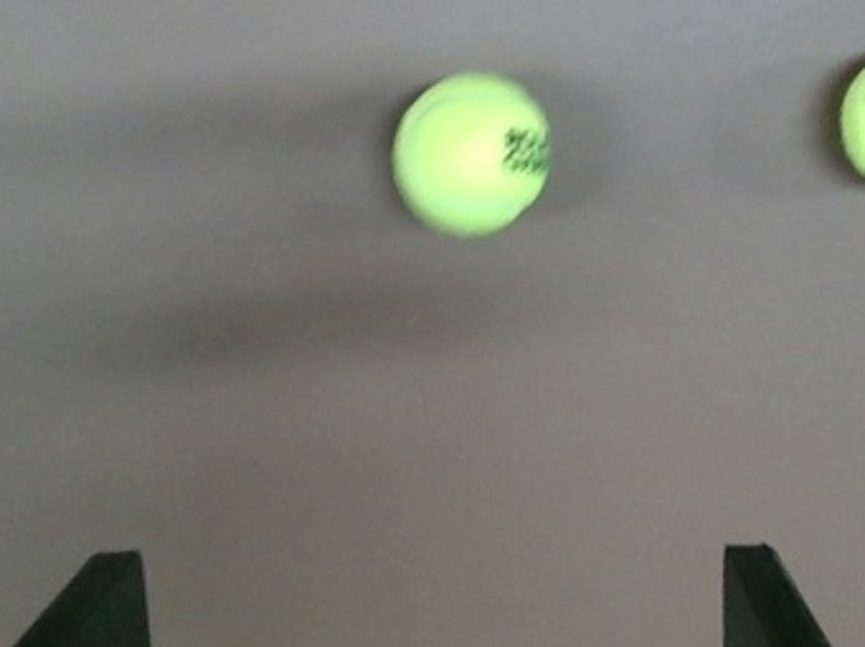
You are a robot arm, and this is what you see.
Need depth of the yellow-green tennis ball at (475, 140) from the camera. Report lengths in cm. 40.8
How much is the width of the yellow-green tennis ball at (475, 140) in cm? 6.6
